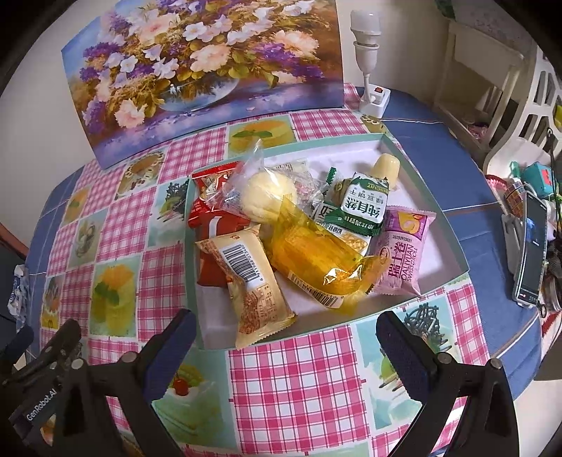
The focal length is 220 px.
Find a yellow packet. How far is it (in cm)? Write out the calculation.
Location: (309, 254)
Edges: (273, 233), (367, 289)
Size in pixels = sqrt((367 - 273)^2 + (289 - 233)^2) = 109 px
Real size ≈ 9.1 cm
Depth = focal length * real size / size in pixels = 220 * 9.1 / 109 = 18.4 cm
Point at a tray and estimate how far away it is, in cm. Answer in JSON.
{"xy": [354, 153], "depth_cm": 29.0}
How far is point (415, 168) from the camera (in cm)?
27.3
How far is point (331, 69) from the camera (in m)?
0.296
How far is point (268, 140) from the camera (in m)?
0.322
